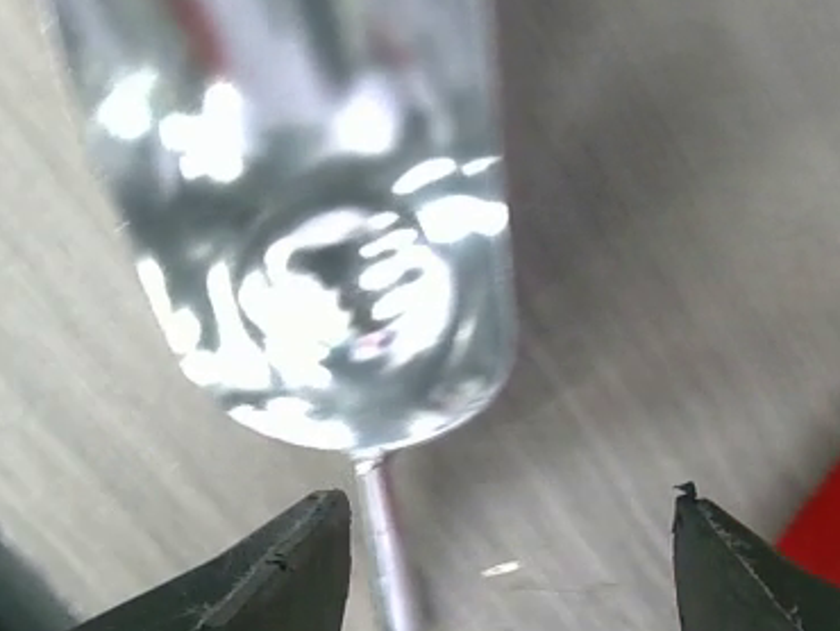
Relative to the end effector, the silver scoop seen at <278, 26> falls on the left.
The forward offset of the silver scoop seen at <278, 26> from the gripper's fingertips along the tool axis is three centimetres.
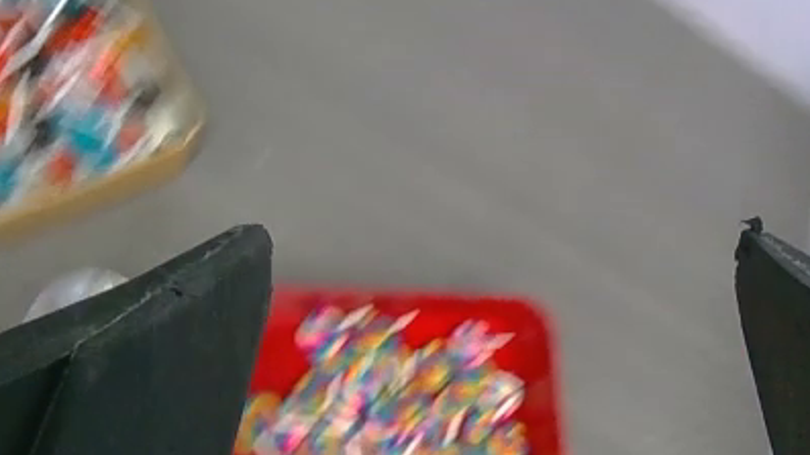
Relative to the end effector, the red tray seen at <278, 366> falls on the left.
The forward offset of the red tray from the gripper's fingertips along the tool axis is eleven centimetres.
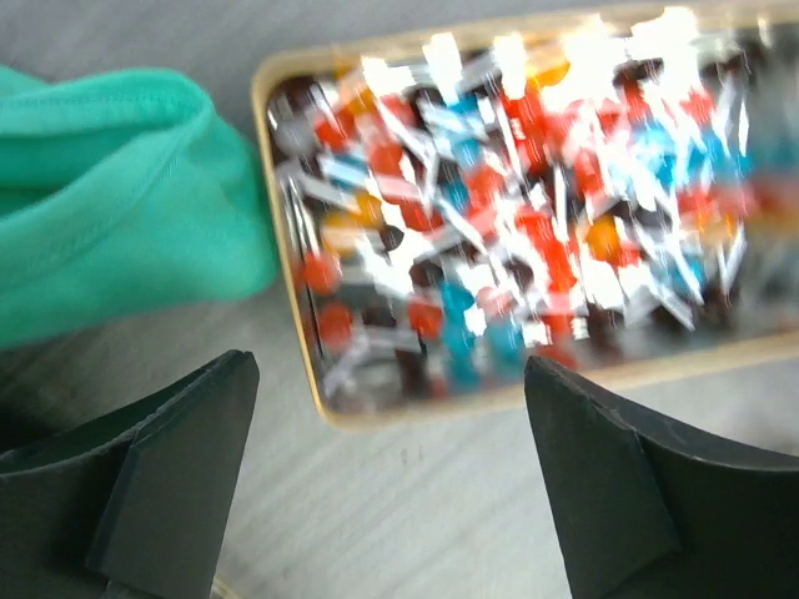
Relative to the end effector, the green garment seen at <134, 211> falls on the left.
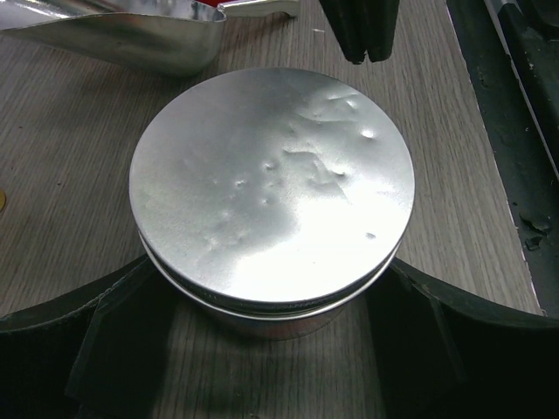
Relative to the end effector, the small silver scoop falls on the left.
